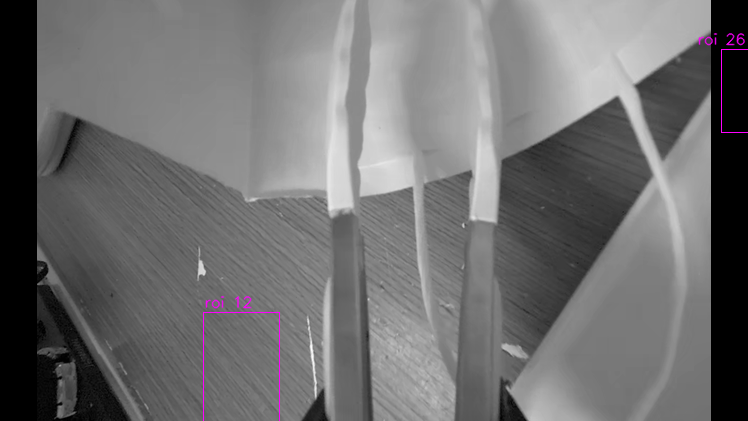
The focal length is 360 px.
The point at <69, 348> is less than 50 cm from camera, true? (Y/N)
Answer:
Y
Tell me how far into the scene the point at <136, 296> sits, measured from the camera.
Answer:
About 29.3 cm
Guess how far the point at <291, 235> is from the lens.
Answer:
About 21.8 cm
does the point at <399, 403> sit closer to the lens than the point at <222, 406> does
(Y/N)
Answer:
Y
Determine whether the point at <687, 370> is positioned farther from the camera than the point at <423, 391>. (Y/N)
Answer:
N
